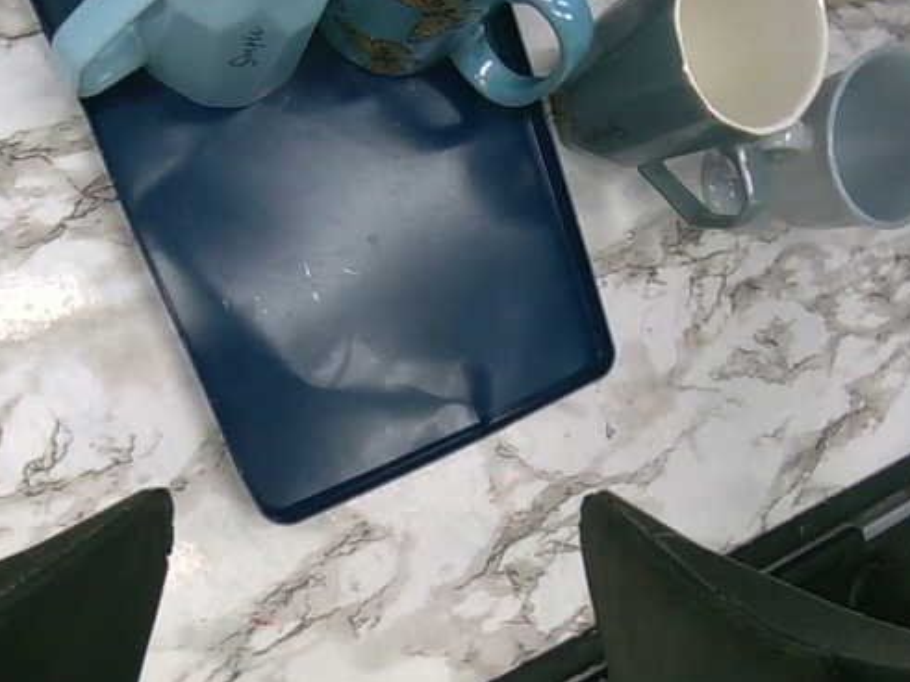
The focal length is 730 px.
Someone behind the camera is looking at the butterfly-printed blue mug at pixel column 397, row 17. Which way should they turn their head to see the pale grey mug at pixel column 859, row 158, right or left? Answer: Right.
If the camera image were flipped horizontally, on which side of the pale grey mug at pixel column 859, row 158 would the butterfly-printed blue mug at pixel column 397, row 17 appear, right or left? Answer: Right.
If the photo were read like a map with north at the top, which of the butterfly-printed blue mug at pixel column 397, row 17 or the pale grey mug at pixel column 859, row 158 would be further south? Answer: The pale grey mug.
